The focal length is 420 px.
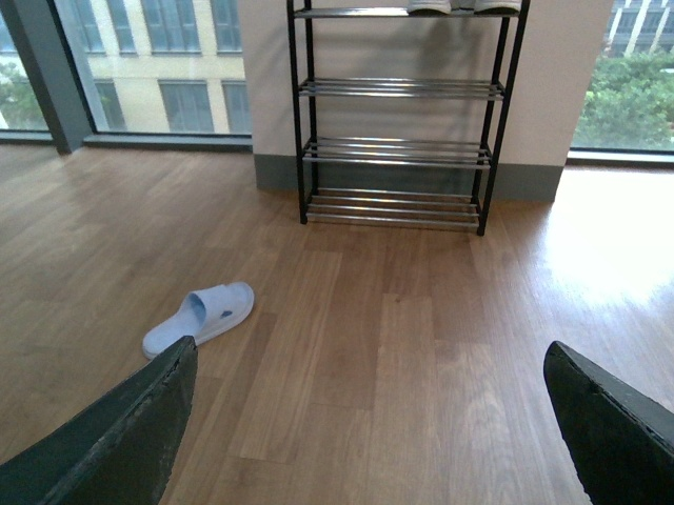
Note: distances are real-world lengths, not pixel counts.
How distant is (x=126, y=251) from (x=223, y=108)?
0.93 meters

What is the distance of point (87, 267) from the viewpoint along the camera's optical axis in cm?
103.3

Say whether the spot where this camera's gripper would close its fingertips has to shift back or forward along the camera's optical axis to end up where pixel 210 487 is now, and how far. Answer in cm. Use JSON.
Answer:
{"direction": "forward", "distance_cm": 48.0}

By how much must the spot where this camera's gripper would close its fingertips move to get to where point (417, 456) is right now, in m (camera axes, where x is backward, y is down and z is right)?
(-0.515, 0.271, 0.111)

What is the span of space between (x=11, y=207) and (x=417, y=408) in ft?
4.62

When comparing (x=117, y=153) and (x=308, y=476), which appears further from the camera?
(x=117, y=153)

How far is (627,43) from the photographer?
1488mm

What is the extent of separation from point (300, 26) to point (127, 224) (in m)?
0.77

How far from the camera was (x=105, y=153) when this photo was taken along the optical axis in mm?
1828

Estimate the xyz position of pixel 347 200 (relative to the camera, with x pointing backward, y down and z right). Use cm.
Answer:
(-136.9, -18.6, 3.1)

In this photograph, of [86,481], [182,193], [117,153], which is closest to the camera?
[86,481]

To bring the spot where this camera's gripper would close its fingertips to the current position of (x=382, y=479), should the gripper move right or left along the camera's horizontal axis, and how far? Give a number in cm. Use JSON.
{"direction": "right", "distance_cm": 5.6}

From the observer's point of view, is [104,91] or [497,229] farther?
[104,91]

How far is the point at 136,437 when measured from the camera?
2.88 inches

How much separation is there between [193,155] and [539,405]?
1620 mm

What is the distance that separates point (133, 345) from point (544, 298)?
86.1 cm

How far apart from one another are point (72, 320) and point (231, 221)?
51.0 cm

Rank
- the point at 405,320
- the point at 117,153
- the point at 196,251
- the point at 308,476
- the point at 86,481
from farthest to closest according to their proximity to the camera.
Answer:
the point at 117,153
the point at 196,251
the point at 405,320
the point at 308,476
the point at 86,481

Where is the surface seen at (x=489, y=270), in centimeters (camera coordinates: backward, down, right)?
(-101.0, 3.2, 36.6)

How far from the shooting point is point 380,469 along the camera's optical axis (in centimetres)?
59.9

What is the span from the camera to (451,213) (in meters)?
1.29

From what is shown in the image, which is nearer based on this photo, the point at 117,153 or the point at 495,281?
the point at 495,281

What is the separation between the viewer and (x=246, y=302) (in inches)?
34.90

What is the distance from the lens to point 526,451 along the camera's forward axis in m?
0.61

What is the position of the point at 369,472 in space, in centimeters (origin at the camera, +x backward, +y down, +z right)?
(-59.5, 30.8, 4.5)

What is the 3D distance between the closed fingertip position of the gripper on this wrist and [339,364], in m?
0.69

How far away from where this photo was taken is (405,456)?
616 mm
